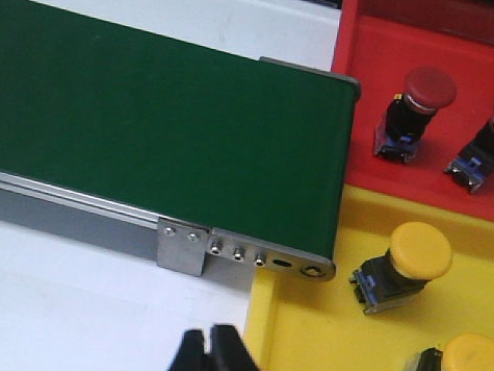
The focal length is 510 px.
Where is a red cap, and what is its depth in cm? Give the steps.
Pixel: (431, 85)
Endpoints: (409, 71), (451, 103)
Size in the image = √((451 − 409)² + (103 − 71)²) = 53 px
Real size ≈ 3.7 cm
Depth = focal length × real size / size in the image = 510 × 3.7 / 53 = 35.6 cm
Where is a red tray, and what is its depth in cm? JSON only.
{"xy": [486, 42], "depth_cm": 51.3}
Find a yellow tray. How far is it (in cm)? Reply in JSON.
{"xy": [333, 360], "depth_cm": 34.6}
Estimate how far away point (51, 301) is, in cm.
35.1
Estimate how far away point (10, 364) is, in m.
0.33
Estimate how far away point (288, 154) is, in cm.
34.2
